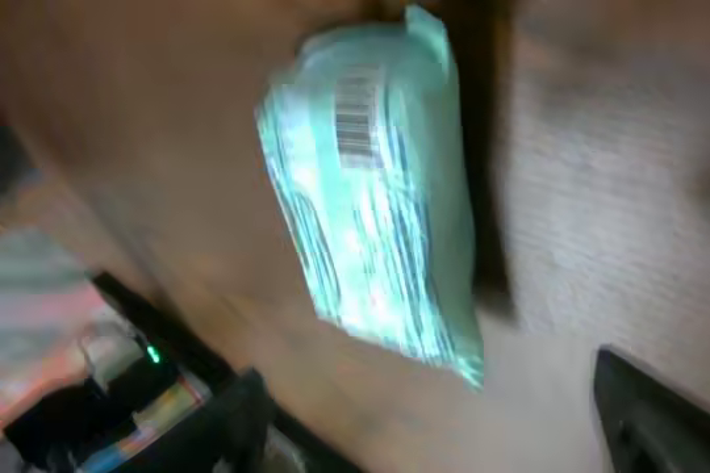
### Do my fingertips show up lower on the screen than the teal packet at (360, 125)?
Yes.

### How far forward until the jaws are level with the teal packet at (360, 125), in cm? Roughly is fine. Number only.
4

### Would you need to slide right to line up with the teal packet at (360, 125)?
No.

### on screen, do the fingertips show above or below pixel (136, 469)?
Above.

